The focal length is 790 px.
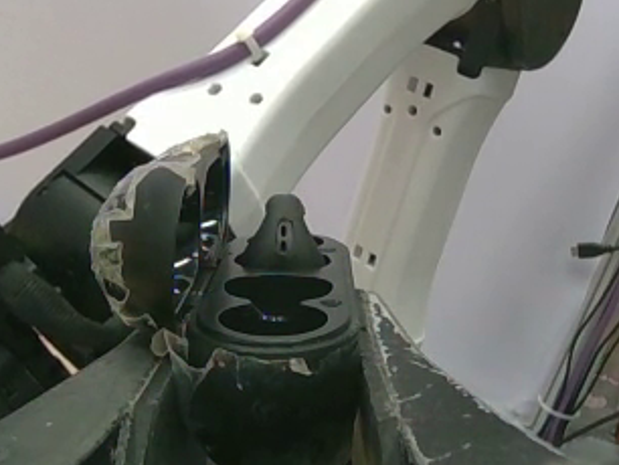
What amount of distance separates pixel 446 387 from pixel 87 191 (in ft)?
0.738

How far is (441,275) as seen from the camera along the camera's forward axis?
81.1 cm

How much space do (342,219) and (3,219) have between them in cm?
34.8

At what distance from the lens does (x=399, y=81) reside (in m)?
0.431

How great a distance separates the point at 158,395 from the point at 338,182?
70.6 centimetres

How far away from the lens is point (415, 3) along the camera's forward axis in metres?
0.344

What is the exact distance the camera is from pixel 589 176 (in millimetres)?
773

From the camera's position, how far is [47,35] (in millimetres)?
762

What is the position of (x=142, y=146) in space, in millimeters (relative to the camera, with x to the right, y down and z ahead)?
(-64, -33, 302)

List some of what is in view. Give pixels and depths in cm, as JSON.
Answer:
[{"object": "open charging case", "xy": [266, 320], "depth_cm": 11.5}]

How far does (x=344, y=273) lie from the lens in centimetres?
13.2

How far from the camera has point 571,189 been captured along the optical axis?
2.551 ft

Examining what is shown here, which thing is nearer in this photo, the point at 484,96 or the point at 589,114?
the point at 484,96

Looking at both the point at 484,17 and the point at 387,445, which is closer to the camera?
the point at 387,445

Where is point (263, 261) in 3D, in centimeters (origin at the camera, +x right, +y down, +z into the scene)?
(-0.7, 0.5, 12.9)

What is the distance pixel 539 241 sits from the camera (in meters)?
0.795

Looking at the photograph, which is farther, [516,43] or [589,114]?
[589,114]

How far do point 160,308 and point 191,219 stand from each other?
1.5cm
